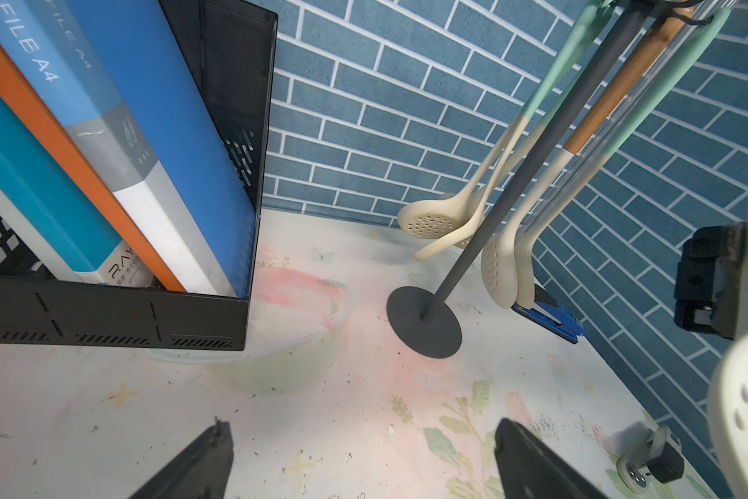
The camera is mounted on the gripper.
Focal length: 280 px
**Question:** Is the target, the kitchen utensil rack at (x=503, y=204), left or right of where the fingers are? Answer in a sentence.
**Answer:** To bring the tool in line with the kitchen utensil rack at (x=503, y=204), nudge it right.

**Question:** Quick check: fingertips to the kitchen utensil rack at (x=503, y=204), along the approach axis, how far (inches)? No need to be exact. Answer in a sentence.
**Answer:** Depth-wise, along the approach, the kitchen utensil rack at (x=503, y=204) lies in front of the fingers by 11 in.

